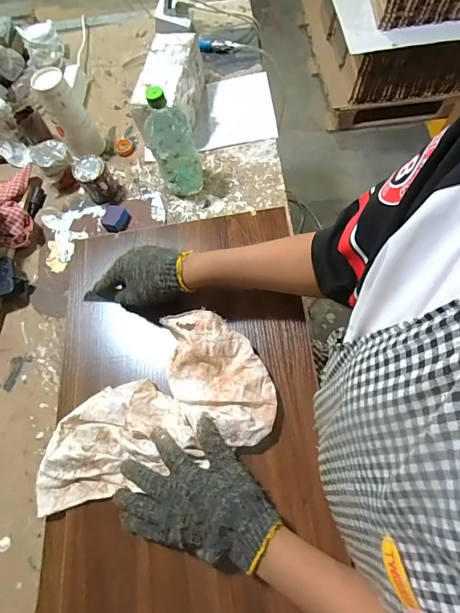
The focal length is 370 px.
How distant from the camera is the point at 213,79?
0.899 metres

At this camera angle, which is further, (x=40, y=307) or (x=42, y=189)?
(x=42, y=189)

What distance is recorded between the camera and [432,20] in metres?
1.525

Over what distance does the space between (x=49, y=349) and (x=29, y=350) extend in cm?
3.7

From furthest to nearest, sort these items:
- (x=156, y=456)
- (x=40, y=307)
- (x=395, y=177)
(x=40, y=307) → (x=156, y=456) → (x=395, y=177)

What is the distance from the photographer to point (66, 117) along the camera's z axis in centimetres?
75.2

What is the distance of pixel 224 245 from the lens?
56.1cm

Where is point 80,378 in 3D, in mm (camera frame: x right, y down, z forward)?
(-213, 103, 524)

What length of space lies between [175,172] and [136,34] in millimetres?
612

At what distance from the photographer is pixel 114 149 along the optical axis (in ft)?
2.739

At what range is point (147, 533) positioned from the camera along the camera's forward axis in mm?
407

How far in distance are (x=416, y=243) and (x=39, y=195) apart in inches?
31.48

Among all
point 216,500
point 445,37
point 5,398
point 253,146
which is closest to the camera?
point 216,500

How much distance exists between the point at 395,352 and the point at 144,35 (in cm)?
114.8

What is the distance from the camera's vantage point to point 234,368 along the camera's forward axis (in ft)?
1.489

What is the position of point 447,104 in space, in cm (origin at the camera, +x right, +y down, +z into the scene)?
(109.9, -102.0, 185.8)

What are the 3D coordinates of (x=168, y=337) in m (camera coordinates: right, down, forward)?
(-0.084, 0.042, 0.502)

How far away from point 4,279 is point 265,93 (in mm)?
684

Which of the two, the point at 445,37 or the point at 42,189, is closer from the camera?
the point at 42,189

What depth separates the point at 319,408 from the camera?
39.1 cm

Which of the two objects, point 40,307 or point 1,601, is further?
point 40,307

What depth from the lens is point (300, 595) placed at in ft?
1.121

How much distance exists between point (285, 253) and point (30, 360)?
50.5 cm
